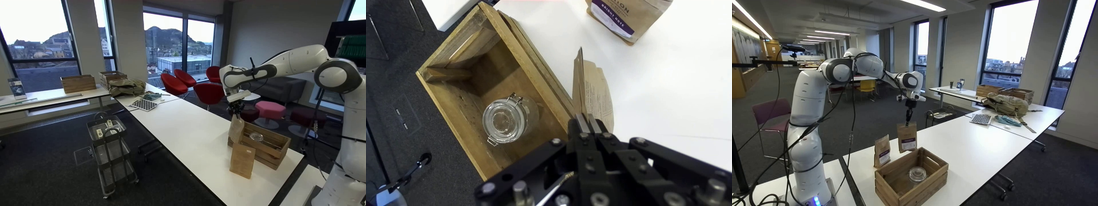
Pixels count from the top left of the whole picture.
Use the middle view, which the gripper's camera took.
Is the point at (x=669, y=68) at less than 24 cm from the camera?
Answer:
No.
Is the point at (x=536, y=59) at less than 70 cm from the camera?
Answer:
Yes.
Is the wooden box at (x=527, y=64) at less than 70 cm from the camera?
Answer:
Yes.
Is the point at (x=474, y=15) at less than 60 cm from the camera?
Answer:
Yes.
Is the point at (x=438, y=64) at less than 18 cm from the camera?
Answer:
No.
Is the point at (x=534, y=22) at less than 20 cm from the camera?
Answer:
No.
